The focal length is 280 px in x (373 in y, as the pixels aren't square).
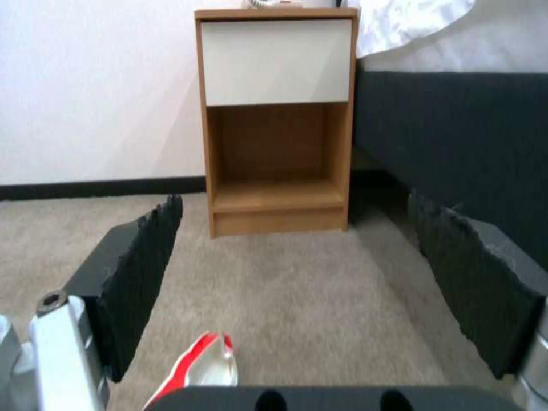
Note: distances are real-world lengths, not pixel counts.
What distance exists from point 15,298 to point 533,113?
0.90 meters

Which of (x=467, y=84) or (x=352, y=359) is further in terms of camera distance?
(x=352, y=359)

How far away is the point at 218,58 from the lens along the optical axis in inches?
25.71

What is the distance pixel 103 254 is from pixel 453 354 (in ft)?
1.73

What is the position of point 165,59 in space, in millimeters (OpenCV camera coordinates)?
(-366, -369, 935)

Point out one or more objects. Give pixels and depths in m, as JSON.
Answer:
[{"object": "packet", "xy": [200, 365], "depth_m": 0.371}]

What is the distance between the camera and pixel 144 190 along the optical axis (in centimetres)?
105.5

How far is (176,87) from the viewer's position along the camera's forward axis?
962mm

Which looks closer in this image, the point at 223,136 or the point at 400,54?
the point at 400,54

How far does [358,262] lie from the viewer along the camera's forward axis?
2.196 ft

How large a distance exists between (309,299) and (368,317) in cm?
11.5

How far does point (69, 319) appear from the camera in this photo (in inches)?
2.64

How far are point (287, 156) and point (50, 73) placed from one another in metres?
0.83

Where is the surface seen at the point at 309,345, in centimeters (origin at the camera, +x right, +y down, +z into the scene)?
(6.1, 17.9, 47.6)

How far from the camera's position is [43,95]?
946mm

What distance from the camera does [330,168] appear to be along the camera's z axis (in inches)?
35.86

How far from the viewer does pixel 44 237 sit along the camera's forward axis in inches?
31.77

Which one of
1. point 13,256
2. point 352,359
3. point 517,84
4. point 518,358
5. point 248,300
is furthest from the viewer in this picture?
point 13,256
